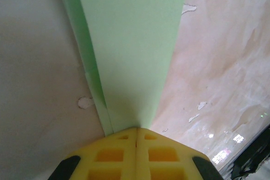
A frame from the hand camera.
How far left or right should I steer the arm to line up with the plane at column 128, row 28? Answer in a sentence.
Compared with the fingertips, the plane at column 128, row 28 sits off to the side by 0.3 cm to the left.

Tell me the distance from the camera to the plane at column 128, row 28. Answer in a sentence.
The distance between the lens and the plane at column 128, row 28 is 6.2 cm.

